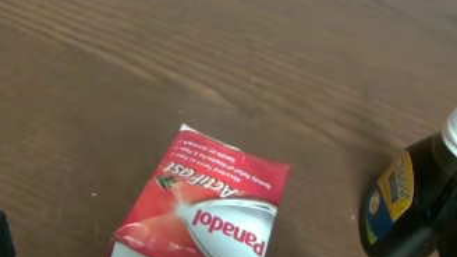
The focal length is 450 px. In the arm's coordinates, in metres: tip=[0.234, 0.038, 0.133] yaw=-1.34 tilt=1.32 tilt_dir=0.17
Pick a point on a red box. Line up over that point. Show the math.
Red box: pixel (191, 236)
Where the gripper would land: below the image
Offset right in the image ≈ 0.017 m
Offset up in the image ≈ 0.062 m
Image right, in the arm's axes = (cos(yaw), sin(yaw)) = (cos(-1.34), sin(-1.34)) = (0.229, -0.973)
Image up, in the arm's axes = (-sin(yaw), cos(yaw)) = (0.973, 0.229)
Move = offset right × image right + offset up × image up = 0.017 × (0.229, -0.973) + 0.062 × (0.973, 0.229) = (0.064, -0.002) m
Target = tip + move = (0.234, 0.038) + (0.064, -0.002) = (0.298, 0.036) m
Distance to move = √(0.064² + (-0.002)²) = 0.064 m
Already lined up (within 0.02 m)? 0.064 ≥ 0.02, so no
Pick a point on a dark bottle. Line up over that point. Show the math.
Dark bottle: pixel (432, 179)
Where the gripper would land: below the image
Offset right in the image ≈ 0.129 m
Offset up in the image ≈ 0.084 m
Image right, in the arm's axes = (cos(yaw), sin(yaw)) = (cos(-1.34), sin(-1.34)) = (0.229, -0.973)
Image up, in the arm's axes = (-sin(yaw), cos(yaw)) = (0.973, 0.229)
Move = offset right × image right + offset up × image up = 0.129 × (0.229, -0.973) + 0.084 × (0.973, 0.229) = (0.111, -0.106) m
Target = tip + move = (0.234, 0.038) + (0.111, -0.106) = (0.345, -0.068) m
Distance to move = √(0.111² + (-0.106)²) = 0.153 m
Already lined up (within 0.02 m)? 0.153 ≥ 0.02, so no
